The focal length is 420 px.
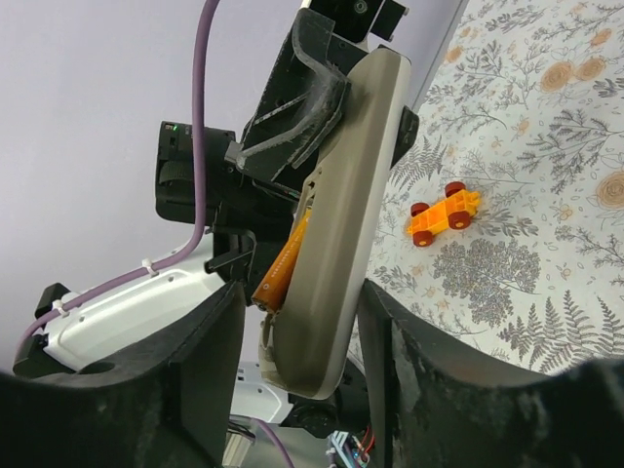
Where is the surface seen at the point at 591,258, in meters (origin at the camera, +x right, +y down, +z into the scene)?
(0.273, 0.024, 0.415)

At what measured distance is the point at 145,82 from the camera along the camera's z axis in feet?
2.133

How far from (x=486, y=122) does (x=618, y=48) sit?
16.5 cm

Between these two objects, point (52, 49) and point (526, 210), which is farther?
point (52, 49)

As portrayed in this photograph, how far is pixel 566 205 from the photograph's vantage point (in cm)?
45.4

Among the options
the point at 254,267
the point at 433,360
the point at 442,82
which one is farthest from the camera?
the point at 442,82

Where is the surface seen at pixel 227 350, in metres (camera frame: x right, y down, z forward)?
(-0.024, 0.033, 0.117)

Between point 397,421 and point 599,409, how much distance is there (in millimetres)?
61

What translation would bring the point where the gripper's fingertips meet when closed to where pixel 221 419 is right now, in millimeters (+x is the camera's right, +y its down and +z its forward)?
(-20, 29, -39)

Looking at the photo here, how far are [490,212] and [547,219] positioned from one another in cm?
7.8

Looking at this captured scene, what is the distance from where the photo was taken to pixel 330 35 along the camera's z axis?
0.228 metres

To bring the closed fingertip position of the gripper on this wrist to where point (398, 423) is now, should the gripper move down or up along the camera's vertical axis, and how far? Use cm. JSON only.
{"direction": "down", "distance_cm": 1.9}

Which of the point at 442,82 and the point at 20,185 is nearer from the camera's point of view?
the point at 20,185

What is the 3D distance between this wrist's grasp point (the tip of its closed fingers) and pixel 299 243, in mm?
18

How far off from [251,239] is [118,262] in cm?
47.5

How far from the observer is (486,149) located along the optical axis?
1.897 ft

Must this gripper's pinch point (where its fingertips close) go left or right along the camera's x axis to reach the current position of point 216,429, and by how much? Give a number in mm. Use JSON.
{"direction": "left", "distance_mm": 19}

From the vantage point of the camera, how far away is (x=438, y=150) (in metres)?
0.661

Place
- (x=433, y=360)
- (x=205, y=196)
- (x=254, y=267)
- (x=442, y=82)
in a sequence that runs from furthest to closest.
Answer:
1. (x=442, y=82)
2. (x=254, y=267)
3. (x=205, y=196)
4. (x=433, y=360)

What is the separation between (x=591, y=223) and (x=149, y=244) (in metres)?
0.635

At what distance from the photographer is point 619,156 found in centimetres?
42.4

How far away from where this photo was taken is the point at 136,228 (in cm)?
70.6

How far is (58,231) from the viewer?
2.171 feet

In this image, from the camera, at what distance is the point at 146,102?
0.659 m

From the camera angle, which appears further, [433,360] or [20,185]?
[20,185]

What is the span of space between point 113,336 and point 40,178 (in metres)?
0.389

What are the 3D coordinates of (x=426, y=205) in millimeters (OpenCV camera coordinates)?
(164, -41, 611)
